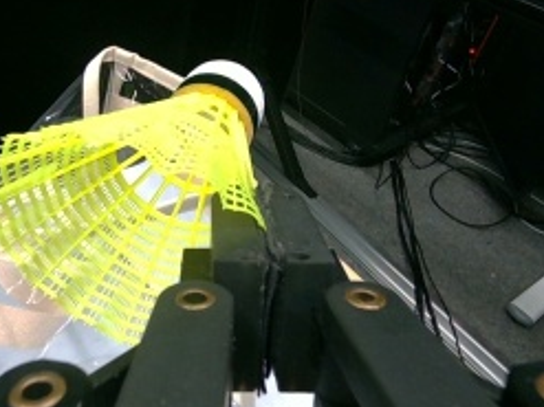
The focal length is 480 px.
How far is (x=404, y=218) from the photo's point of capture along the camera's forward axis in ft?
5.07

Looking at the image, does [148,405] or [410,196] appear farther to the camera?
[410,196]

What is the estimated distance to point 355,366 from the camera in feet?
0.21

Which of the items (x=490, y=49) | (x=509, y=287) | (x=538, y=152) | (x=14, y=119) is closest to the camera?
(x=14, y=119)

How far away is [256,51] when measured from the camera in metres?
1.39

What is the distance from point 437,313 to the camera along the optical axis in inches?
50.57

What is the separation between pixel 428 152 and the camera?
183.5 cm

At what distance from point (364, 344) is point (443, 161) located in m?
1.84

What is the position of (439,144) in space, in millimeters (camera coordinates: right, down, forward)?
(621, -224, 1885)

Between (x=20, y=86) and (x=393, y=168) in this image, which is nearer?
(x=20, y=86)

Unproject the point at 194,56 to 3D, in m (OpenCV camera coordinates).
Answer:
(-0.248, -0.471, 1.503)

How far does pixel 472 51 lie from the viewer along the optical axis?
175.8 cm

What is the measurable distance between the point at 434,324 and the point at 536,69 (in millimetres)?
880

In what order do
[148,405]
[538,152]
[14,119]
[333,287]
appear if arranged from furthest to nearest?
[538,152] > [14,119] > [333,287] > [148,405]

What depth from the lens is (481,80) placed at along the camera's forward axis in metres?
1.79

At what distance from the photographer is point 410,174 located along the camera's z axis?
67.46 inches

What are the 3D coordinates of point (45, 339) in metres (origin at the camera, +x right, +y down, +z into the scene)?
(-0.148, 0.089, 0.297)

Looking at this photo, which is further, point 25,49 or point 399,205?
point 399,205

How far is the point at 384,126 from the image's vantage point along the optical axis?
5.426ft

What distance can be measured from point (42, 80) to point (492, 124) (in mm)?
1477

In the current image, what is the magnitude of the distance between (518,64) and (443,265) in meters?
0.71

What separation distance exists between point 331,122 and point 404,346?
1722mm

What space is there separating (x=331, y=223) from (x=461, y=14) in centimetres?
82.7
